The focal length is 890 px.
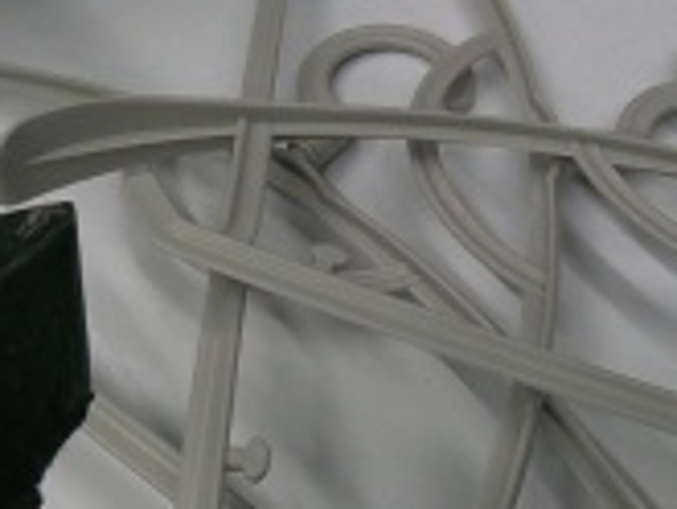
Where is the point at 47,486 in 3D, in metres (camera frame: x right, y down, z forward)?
(-0.080, 0.063, 0.263)

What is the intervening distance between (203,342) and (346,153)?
0.350 feet

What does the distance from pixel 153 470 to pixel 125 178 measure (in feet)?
0.349

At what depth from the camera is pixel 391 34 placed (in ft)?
1.130

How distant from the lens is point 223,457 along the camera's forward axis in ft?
0.706

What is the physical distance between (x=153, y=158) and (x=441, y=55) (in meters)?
0.123

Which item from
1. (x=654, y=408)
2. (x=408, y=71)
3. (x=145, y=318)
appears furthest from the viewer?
(x=408, y=71)

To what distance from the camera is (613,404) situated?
0.720 feet

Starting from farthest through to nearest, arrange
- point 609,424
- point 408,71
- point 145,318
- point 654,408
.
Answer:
point 408,71
point 145,318
point 609,424
point 654,408

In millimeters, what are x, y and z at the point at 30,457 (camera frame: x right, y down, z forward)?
(-27, 18, 84)

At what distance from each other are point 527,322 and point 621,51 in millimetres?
128

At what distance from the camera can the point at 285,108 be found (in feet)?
0.912

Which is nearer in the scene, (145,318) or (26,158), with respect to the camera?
(26,158)

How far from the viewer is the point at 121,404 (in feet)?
0.898

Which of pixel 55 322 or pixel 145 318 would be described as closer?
pixel 55 322

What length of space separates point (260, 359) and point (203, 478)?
69 mm

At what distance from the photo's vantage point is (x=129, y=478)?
0.262 meters

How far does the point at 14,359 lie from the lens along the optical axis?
8.0cm

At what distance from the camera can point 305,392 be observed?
269 mm

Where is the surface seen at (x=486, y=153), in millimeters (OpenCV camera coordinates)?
(53, -36, 311)

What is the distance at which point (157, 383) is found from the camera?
276 mm

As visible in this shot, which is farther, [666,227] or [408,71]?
[408,71]

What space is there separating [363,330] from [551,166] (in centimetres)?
8.5
